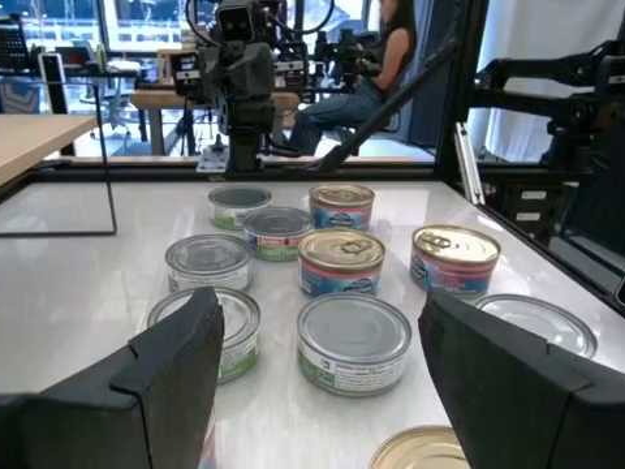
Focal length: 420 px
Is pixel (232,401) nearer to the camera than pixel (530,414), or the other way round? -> pixel (530,414)
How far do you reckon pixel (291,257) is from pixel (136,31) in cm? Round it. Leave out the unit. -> 366
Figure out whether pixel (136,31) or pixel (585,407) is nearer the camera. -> pixel (585,407)
